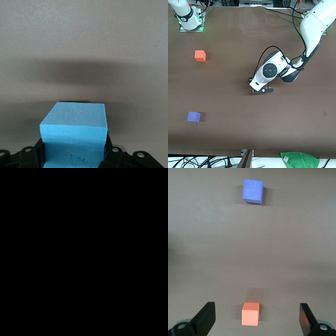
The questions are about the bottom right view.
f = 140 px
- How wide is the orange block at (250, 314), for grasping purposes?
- Approximately 0.064 metres
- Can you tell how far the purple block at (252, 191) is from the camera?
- Approximately 0.465 metres
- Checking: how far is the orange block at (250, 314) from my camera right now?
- Approximately 0.536 metres
